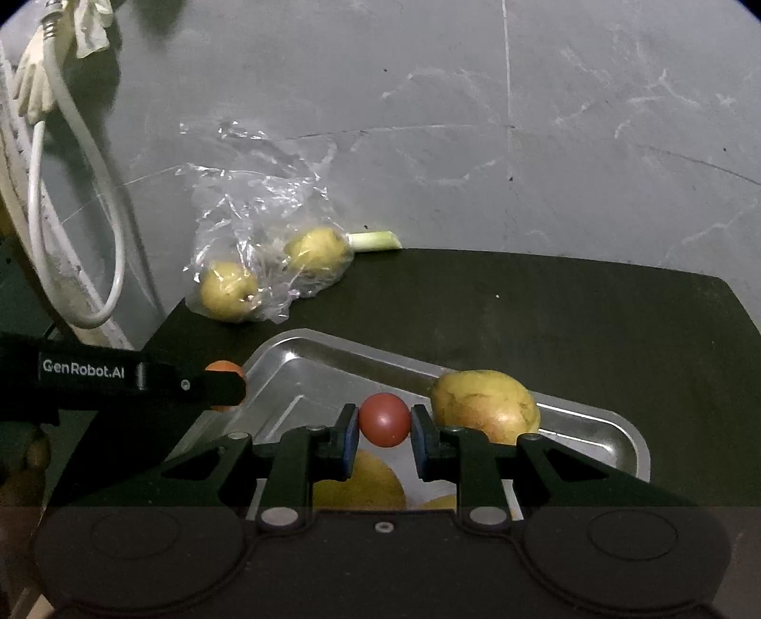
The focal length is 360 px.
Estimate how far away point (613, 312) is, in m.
0.287
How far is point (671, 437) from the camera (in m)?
0.187
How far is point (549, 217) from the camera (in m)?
0.336
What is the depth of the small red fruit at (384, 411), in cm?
14.4
